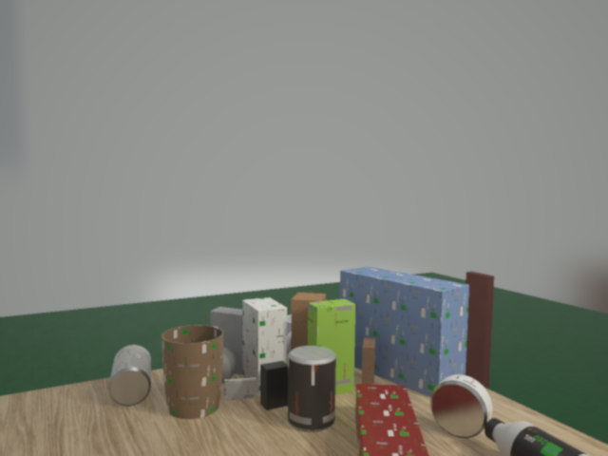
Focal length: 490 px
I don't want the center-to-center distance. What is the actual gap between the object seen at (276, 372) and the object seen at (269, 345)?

3.7 centimetres

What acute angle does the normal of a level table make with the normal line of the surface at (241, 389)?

90 deg

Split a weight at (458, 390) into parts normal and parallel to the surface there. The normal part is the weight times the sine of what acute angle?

1 deg

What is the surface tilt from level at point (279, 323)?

90 deg

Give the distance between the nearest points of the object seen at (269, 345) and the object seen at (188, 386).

6.5 centimetres

